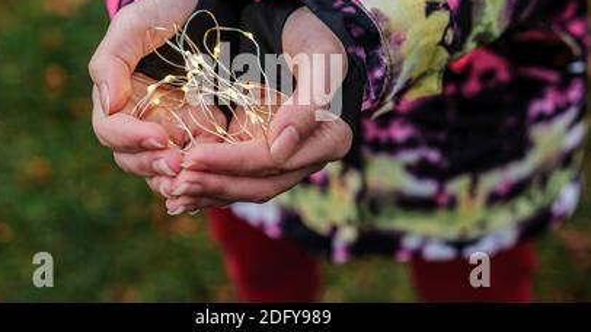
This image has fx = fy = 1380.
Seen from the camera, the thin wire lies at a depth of 86.9 cm.
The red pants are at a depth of 121.7 cm.
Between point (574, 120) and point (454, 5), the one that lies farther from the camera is point (574, 120).
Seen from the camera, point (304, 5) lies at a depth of 83.9 cm.
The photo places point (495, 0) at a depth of 86.9 cm.
